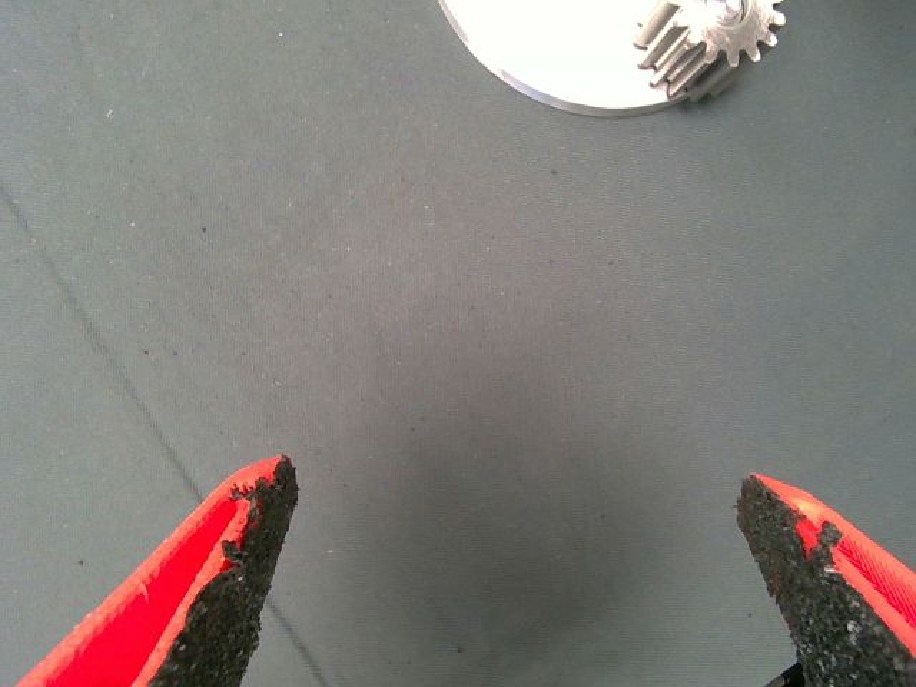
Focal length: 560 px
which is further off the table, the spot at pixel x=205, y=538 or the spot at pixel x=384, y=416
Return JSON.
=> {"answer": "spot at pixel x=205, y=538"}
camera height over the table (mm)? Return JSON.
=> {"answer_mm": 196}
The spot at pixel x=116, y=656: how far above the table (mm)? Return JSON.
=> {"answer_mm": 131}
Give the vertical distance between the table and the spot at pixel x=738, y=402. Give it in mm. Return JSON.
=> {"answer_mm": 0}
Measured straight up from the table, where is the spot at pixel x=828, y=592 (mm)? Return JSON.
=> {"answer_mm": 126}
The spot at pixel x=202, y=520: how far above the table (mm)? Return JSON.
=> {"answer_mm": 114}
